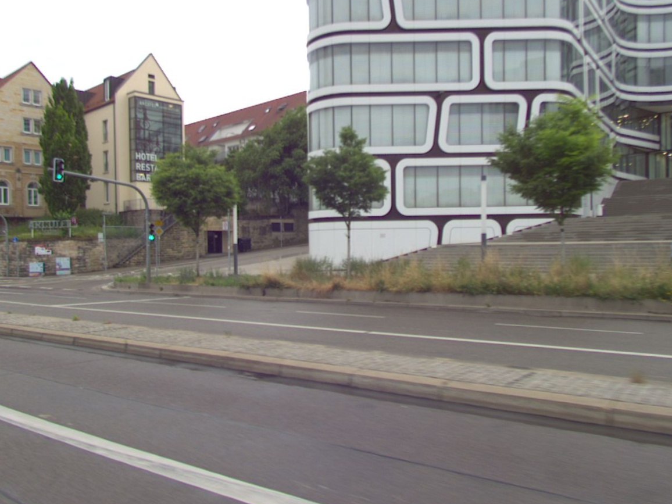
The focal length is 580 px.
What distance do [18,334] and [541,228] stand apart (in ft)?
96.8

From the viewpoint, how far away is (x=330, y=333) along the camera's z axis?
12010 mm

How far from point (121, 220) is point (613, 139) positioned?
46.4m

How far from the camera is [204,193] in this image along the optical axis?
2672 centimetres

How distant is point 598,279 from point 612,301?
0.70 meters

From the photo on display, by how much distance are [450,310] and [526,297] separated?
2.18 metres

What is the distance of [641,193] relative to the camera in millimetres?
45678

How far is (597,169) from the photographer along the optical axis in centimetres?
1786

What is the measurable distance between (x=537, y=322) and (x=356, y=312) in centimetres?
516

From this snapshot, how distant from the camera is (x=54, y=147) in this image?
161 ft

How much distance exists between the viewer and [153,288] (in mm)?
27834

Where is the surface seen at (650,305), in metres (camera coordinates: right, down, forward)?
(8.19, 1.37, 15.91)

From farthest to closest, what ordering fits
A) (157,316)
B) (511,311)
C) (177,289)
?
(177,289) → (511,311) → (157,316)

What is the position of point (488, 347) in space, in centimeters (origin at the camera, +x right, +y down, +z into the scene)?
(254, 156, 999)

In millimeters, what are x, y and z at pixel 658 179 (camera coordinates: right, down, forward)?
(24876, -5425, 47285)

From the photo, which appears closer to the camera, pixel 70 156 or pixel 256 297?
pixel 256 297

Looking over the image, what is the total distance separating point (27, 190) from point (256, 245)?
2332 cm

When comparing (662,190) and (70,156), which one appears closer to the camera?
(662,190)

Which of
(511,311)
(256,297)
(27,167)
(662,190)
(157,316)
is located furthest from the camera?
(27,167)

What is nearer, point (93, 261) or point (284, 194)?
point (93, 261)

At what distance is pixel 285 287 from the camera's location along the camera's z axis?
22719 mm

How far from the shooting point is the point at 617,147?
18225mm

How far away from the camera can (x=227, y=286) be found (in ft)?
81.9
